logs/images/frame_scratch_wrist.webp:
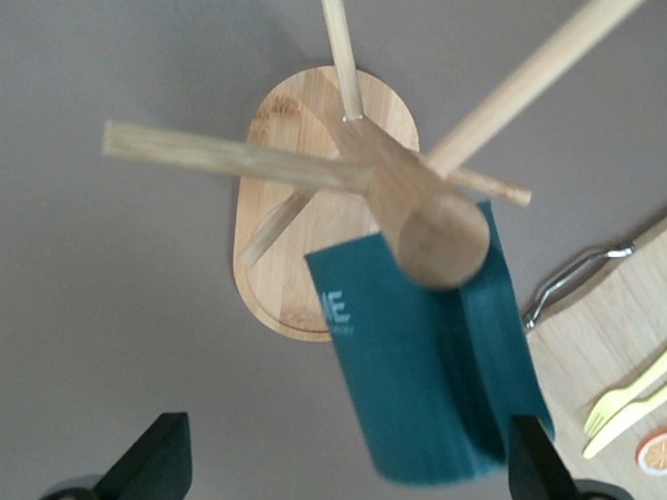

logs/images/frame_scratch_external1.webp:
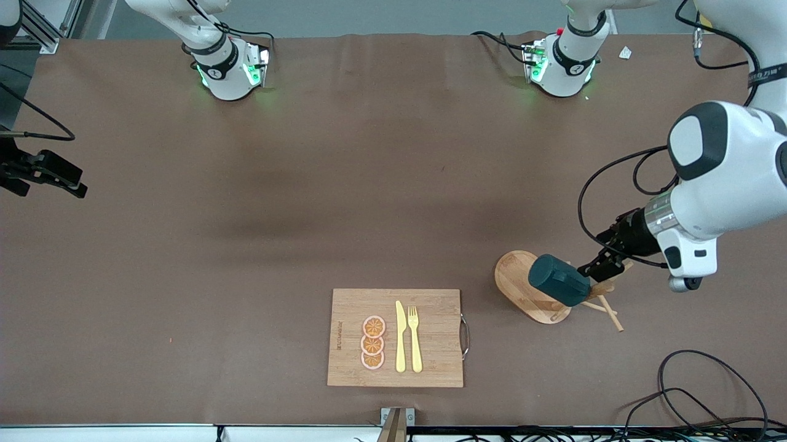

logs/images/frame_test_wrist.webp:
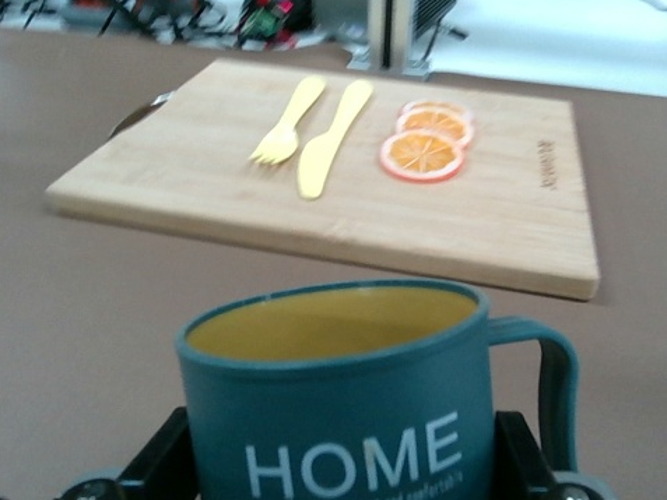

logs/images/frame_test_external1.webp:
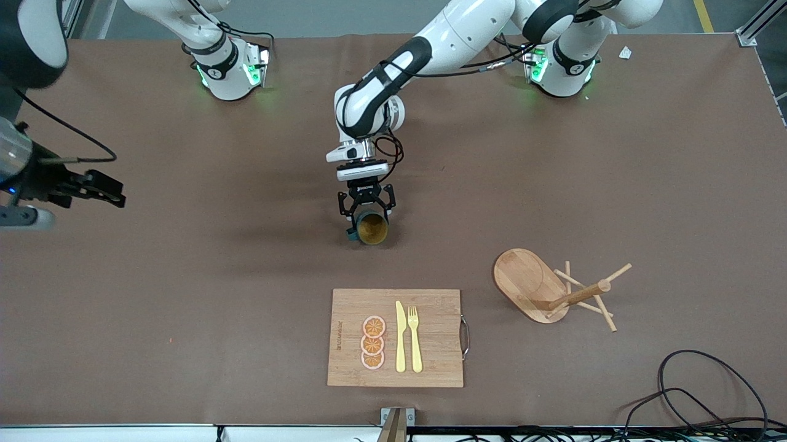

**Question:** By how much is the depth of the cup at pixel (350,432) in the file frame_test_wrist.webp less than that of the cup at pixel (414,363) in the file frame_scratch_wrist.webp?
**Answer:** 0.065m.

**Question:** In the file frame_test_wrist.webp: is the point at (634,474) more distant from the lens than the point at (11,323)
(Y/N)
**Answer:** N.

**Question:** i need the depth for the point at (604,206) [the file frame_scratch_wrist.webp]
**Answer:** About 0.446m.

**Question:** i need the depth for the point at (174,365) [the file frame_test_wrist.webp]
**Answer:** About 0.256m.

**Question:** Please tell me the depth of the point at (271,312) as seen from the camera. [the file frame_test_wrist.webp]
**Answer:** About 0.163m.

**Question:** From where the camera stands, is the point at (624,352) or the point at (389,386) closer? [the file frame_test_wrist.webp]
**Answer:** The point at (389,386).

